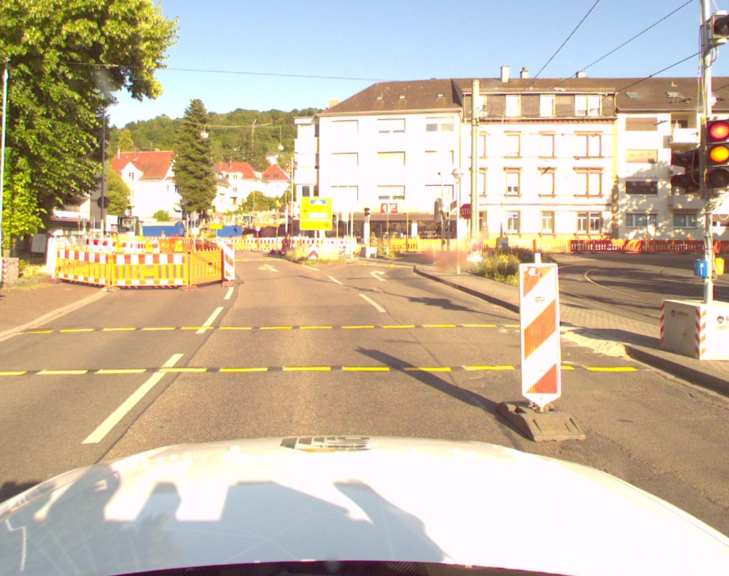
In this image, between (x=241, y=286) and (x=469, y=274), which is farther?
(x=469, y=274)

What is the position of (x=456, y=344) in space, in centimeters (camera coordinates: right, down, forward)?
(120, 73, 765)

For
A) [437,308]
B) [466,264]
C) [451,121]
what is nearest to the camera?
[437,308]

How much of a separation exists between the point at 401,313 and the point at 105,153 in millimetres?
22189

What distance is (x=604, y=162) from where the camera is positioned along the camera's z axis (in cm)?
4800

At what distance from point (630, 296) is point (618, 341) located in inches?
319

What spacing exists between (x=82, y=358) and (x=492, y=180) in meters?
44.9

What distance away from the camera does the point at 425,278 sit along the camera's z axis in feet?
62.5

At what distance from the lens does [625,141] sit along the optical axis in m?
48.0

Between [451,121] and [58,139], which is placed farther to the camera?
[451,121]

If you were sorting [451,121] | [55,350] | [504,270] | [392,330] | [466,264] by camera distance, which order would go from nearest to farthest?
1. [55,350]
2. [392,330]
3. [504,270]
4. [466,264]
5. [451,121]

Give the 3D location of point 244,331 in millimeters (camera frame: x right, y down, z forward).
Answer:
(-1905, 666, 8482)

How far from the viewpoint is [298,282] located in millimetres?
17271

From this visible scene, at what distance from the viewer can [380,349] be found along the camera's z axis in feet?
23.8

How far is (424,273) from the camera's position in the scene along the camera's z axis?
20470 millimetres

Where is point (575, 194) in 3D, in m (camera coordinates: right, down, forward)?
(17.94, -8.06, 48.14)

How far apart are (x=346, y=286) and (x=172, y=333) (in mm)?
7937

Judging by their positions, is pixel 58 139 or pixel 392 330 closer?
pixel 392 330

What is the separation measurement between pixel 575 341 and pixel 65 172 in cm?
1504

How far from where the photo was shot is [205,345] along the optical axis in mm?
7392

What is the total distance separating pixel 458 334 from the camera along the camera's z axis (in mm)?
8466

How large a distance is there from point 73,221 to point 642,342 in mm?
63250

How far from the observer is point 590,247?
4236 centimetres
